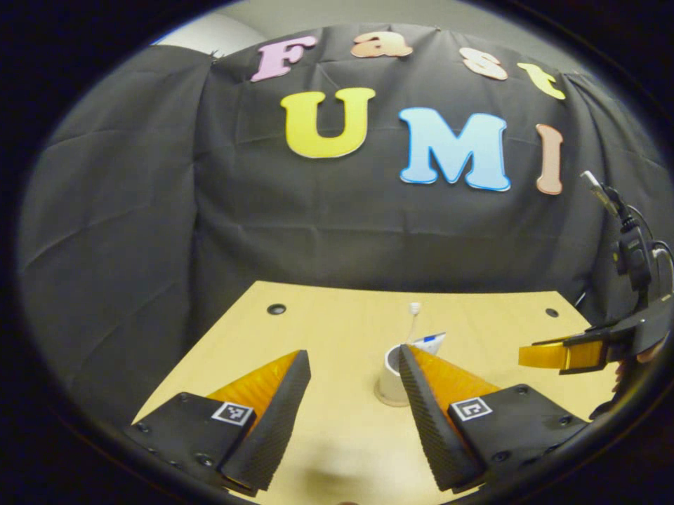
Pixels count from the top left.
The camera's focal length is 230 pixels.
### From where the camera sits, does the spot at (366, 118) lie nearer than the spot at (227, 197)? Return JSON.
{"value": true}

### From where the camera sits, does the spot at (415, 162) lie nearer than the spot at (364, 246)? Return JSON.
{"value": true}

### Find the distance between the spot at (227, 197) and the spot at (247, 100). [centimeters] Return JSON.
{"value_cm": 52.9}

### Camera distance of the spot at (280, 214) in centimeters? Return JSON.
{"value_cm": 86.1}

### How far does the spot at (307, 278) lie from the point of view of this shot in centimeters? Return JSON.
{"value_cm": 91.7}

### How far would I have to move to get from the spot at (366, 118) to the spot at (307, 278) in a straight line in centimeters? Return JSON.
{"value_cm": 75.9}

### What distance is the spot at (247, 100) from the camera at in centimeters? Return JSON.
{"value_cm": 73.0}

